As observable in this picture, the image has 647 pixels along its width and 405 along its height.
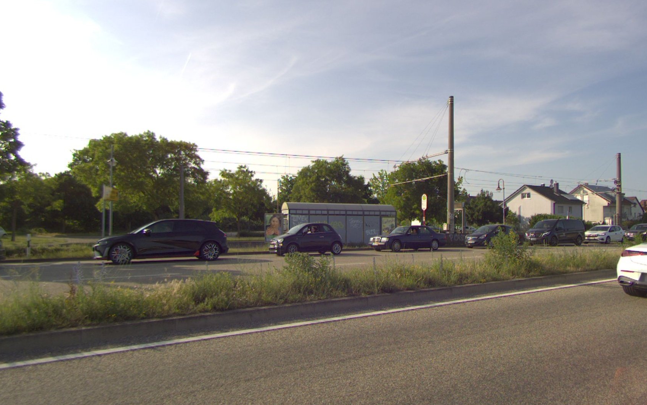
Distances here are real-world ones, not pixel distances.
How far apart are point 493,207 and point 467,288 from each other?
5634 centimetres

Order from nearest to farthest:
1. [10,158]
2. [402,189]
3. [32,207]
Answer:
[10,158] < [402,189] < [32,207]

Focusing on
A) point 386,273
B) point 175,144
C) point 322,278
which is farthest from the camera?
point 175,144

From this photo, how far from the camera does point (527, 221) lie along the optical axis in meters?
67.9

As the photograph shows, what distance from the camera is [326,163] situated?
138ft

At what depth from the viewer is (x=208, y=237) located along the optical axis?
14670 mm

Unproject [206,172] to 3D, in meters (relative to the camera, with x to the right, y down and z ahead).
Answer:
(-11.29, -2.73, 36.51)

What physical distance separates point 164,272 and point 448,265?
687cm

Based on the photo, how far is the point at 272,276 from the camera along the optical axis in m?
5.84

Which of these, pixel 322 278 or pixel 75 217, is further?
pixel 75 217

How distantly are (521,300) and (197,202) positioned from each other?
34570mm

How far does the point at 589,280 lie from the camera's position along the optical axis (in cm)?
629

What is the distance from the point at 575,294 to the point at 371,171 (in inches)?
2498

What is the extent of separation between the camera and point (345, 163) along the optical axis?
1650 inches

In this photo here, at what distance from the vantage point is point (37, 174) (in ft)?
123

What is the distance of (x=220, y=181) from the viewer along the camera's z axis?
136 ft

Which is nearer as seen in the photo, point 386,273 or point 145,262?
point 386,273

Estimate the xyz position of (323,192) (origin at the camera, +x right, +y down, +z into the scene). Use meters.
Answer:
(-0.05, -1.03, 38.78)

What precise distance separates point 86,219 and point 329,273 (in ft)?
221

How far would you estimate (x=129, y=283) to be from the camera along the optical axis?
7.85 metres

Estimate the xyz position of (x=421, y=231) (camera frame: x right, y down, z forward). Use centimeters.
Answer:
(563, 156, 2132)

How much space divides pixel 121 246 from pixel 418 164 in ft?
118

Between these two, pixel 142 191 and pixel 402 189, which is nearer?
pixel 142 191
